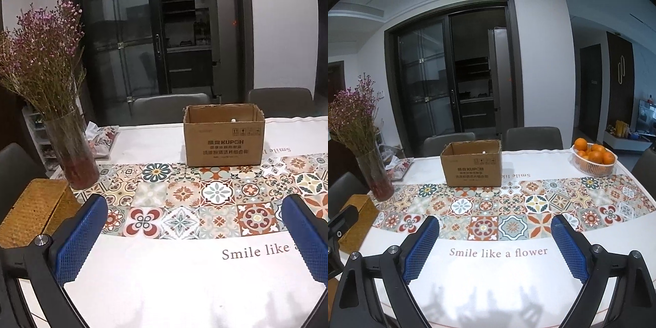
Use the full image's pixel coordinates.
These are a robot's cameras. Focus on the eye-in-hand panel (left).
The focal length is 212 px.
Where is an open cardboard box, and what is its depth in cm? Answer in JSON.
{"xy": [224, 139], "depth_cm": 60.3}
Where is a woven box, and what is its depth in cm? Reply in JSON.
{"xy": [32, 211], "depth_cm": 38.3}
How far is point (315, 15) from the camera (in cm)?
133.8
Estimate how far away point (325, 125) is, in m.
0.838
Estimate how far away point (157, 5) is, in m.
1.447
